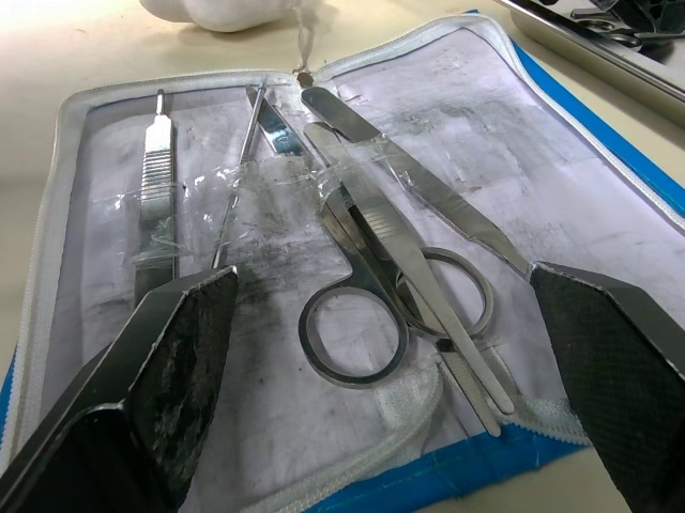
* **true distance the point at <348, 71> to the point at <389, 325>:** 120 mm
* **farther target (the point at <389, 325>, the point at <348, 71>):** the point at <348, 71>
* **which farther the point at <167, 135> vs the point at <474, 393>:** the point at <167, 135>
